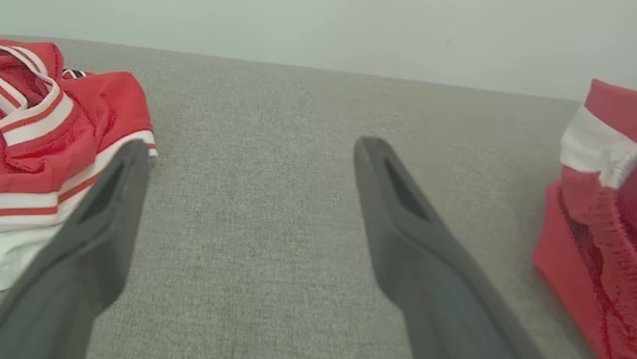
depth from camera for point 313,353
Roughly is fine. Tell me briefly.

23 centimeters from the camera.

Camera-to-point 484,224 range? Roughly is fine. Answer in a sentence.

The depth is 32 centimeters.

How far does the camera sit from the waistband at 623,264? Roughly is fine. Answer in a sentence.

The camera is 24 centimeters from the waistband at 623,264.

